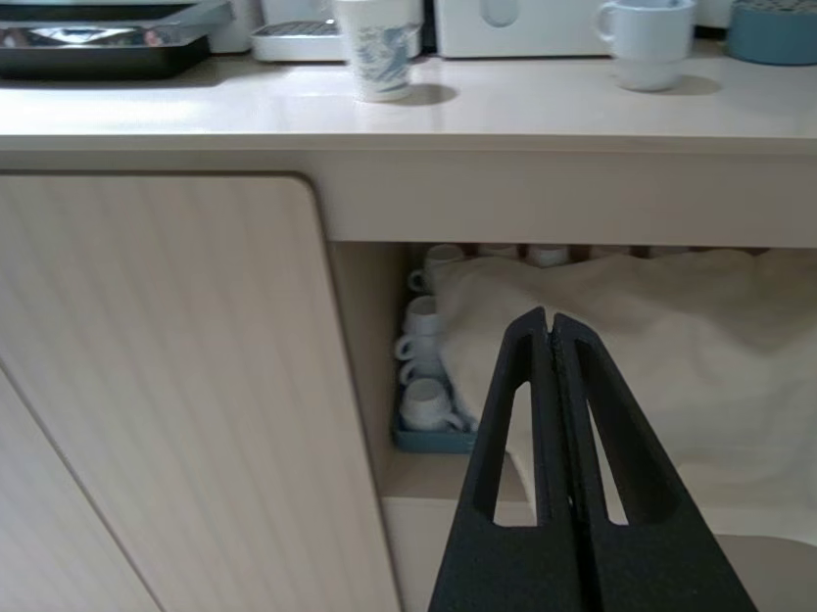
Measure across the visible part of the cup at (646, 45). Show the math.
Actual size: about 7.6 cm
Opposite edges: (608, 45), (690, 45)
Size in the image = 690 - 608 = 82 px
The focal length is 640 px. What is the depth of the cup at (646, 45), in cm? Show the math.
Depth = focal length * actual size / size in the image = 640 * 7.6 / 82 = 59.3 cm
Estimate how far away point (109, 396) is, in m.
0.744
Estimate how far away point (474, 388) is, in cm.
83.6
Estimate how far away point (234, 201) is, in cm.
57.9
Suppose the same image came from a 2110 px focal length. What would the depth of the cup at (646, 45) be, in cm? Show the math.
Depth = focal length * actual size / size in the image = 2110 * 7.6 / 82 = 195.6 cm
